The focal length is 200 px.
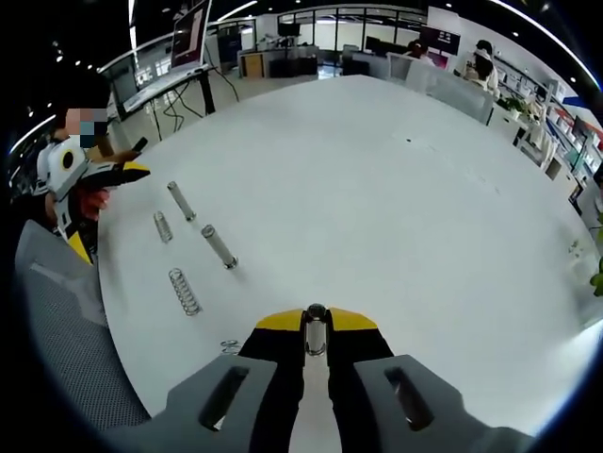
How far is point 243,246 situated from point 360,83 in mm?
831

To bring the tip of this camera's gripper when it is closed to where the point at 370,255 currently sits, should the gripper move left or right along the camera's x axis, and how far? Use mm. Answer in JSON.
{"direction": "right", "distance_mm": 59}

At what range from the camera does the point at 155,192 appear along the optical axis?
27.0 cm

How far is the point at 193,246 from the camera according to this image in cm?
20.5

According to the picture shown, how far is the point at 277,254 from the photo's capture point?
199mm

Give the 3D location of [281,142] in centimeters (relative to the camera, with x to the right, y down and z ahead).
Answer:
(-5.1, -14.8, 34.0)

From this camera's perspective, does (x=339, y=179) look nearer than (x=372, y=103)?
Yes

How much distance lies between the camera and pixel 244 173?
11.23 inches

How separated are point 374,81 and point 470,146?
592 millimetres

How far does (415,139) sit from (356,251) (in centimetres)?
32.3

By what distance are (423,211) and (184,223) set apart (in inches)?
12.41

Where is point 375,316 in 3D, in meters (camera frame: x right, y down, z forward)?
(0.059, 0.082, 0.156)

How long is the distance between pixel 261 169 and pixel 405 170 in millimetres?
228

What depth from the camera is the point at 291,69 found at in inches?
139.88

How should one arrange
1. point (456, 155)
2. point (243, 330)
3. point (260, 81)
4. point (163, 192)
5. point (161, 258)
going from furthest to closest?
point (260, 81), point (456, 155), point (163, 192), point (161, 258), point (243, 330)

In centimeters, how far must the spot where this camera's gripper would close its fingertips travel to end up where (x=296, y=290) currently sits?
5.2

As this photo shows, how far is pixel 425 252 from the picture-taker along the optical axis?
19.5 cm

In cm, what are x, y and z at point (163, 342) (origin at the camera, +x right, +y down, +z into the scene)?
(-14.6, 11.9, 13.3)

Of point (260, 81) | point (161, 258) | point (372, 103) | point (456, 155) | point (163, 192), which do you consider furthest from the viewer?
point (260, 81)

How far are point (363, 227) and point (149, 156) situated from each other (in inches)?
20.30

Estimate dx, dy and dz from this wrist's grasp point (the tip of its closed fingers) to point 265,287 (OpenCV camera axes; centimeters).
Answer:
(-4.5, -0.2, 5.1)

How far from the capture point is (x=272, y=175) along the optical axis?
279 mm

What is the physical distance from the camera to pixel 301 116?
1.360ft

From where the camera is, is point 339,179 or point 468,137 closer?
point 339,179

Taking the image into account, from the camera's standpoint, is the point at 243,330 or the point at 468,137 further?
the point at 468,137

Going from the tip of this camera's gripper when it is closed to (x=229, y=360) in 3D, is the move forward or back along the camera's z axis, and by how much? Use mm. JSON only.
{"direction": "back", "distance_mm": 72}

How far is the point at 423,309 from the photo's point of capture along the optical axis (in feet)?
0.512
